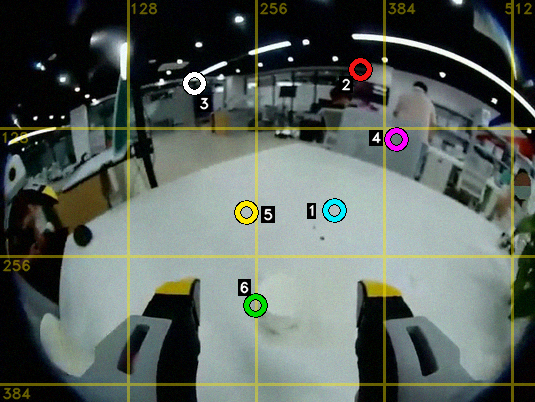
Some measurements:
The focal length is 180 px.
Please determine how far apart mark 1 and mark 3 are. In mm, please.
They're about 6194 mm apart.
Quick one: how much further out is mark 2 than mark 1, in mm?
The gap is 3071 mm.
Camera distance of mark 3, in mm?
Maybe 4313 mm.
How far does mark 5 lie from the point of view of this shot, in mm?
Estimated at 398 mm.
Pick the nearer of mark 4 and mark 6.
Mark 6 is closest.
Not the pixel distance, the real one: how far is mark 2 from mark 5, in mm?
Looks like 5443 mm.
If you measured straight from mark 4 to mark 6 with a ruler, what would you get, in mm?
It comes to 857 mm.
